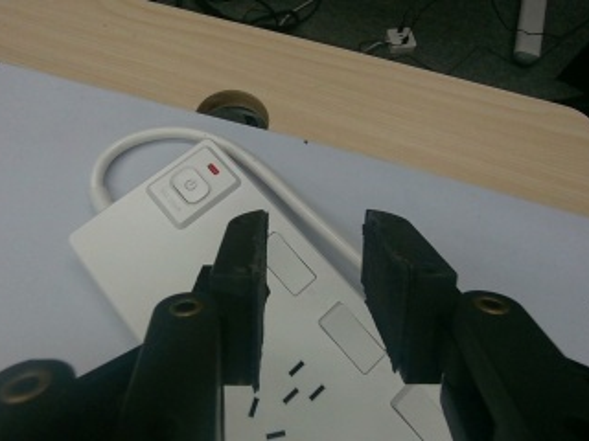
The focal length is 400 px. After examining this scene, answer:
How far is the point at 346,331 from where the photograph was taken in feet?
0.572

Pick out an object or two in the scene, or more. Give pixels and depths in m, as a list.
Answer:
- strip (300,326): 0.174 m

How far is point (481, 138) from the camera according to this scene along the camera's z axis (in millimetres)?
275

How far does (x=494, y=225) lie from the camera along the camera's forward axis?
22.6 cm

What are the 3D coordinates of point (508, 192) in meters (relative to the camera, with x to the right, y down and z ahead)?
(0.138, -0.018, 0.262)

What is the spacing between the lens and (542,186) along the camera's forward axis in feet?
0.871

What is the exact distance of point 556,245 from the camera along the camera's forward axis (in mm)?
225

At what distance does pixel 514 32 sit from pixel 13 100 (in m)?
1.236

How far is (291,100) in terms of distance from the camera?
274mm

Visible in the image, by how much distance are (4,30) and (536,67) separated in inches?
46.96

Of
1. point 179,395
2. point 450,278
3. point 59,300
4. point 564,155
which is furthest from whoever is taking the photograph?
point 564,155

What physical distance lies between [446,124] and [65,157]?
24.2cm

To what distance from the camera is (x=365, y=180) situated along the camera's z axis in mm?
229

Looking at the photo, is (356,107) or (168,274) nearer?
(168,274)

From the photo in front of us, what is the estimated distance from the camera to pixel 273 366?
0.168 m

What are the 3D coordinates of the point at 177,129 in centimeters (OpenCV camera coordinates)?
(-6.7, -5.2, 22.6)

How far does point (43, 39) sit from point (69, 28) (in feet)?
0.063

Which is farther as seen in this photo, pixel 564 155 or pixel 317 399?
pixel 564 155
